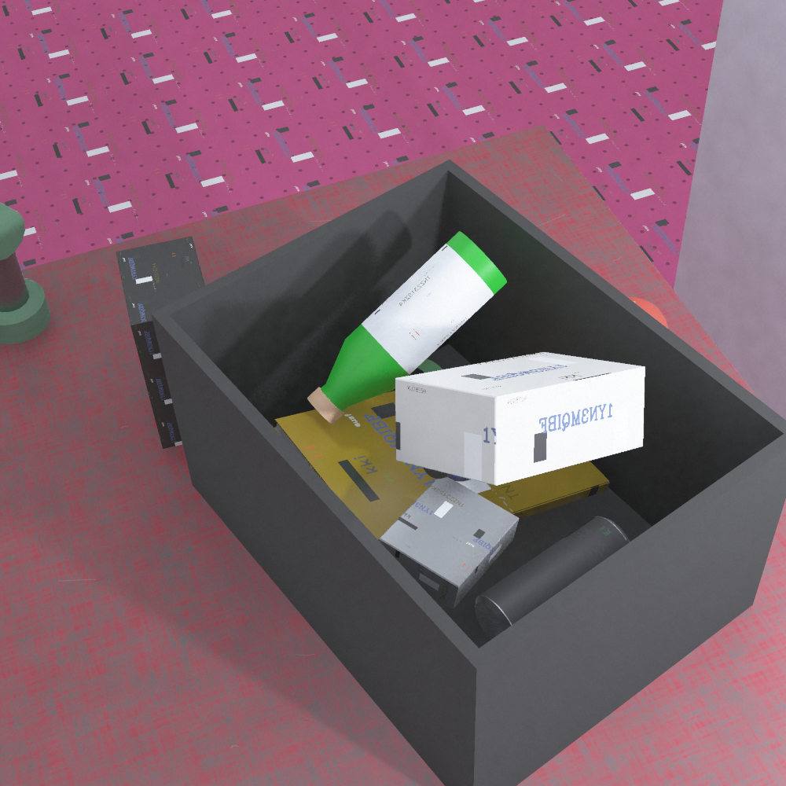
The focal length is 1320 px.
<question>Quick one: depth of the box seen at x=519, y=416, in meters?</question>
<answer>0.88</answer>
<question>Quick one: depth of the bottle seen at x=409, y=325, in meters?</question>
<answer>1.04</answer>
<question>Quick one: depth of pixel x=203, y=477, in meters?</question>
<answer>1.15</answer>
<question>Quick one: depth of pixel x=553, y=181, in meters?</question>
<answer>1.47</answer>
<question>Quick one: depth of pixel x=624, y=211, in meters?</question>
<answer>2.42</answer>
<question>Quick one: depth of pixel x=632, y=185, in meters?</question>
<answer>2.47</answer>
<question>what depth is pixel x=776, y=339 at
[meters]</question>
<answer>1.64</answer>
<question>Determine whether pixel x=60, y=234 is positioned at a distance of less than 3 metres from the camera.</question>
<answer>Yes.</answer>
